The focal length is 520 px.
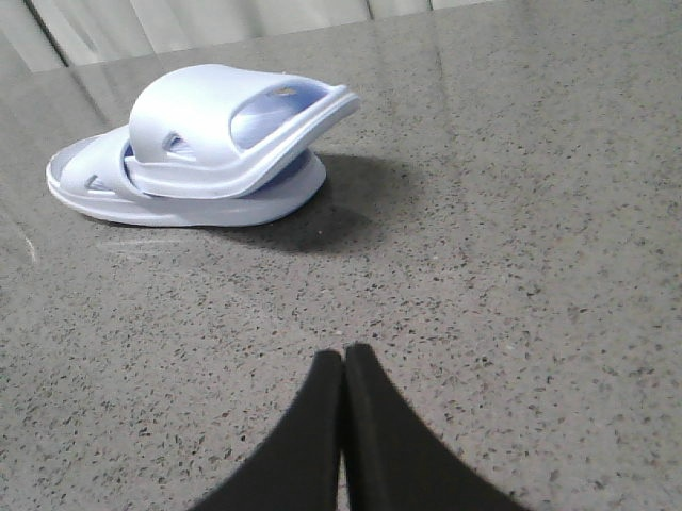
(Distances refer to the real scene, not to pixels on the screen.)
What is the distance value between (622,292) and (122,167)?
0.308 metres

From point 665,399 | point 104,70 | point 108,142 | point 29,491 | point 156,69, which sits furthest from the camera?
point 104,70

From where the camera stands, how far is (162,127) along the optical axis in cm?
29.7

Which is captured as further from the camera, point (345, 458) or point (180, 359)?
point (180, 359)

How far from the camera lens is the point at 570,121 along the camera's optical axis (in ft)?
1.091

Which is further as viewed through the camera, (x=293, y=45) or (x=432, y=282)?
(x=293, y=45)

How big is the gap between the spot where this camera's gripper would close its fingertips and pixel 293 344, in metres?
0.143

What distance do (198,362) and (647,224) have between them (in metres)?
0.229

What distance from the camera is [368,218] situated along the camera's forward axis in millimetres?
318

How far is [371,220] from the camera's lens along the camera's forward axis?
12.40 inches

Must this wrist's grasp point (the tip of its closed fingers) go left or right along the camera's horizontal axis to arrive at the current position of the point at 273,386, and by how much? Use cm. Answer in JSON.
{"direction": "left", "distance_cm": 3.4}

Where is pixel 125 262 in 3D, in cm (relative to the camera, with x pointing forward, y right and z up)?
(36.3, -15.2, -1.2)

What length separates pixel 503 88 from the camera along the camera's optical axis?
392 millimetres

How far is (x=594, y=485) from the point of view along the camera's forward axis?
170mm

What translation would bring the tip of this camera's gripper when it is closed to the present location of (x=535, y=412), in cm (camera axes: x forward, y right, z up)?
(7.7, 7.0, -3.0)

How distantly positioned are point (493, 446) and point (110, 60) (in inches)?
34.92

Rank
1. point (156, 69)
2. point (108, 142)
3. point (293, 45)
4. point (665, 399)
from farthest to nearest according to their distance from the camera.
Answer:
point (156, 69) → point (293, 45) → point (108, 142) → point (665, 399)

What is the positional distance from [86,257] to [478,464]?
12.45 inches

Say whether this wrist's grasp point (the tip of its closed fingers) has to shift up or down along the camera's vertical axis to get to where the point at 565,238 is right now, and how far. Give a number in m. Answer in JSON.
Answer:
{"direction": "up", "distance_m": 0.035}

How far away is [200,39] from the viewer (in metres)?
0.748

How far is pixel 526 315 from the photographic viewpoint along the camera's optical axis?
22.8 centimetres

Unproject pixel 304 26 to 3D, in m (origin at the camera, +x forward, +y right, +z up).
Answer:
(0.666, -0.052, 0.278)

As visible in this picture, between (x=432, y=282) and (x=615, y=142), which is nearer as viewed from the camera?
(x=432, y=282)

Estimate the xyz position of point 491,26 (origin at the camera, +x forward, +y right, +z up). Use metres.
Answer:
(0.491, 0.137, 0.204)

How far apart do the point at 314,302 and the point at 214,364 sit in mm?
59

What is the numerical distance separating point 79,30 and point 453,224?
0.825 metres

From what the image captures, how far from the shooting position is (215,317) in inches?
11.42
